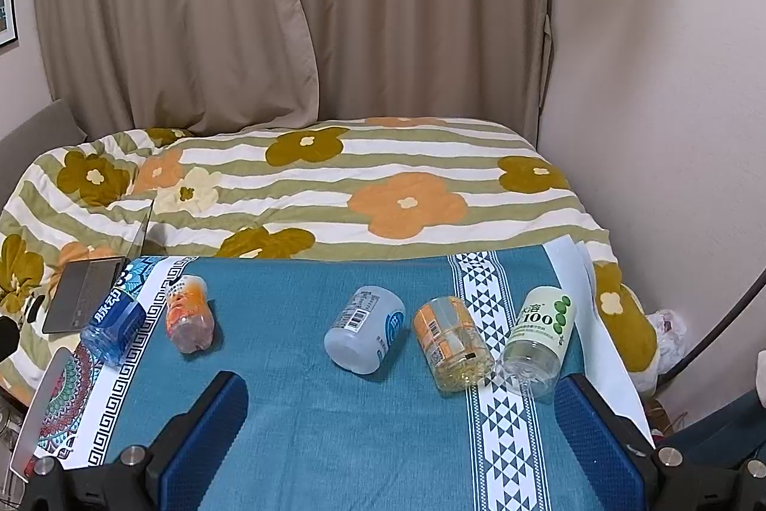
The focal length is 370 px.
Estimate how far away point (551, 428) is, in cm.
31.7
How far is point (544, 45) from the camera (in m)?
1.133
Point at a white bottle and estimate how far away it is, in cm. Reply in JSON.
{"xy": [361, 335], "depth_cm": 33.6}
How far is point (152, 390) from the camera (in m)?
0.340
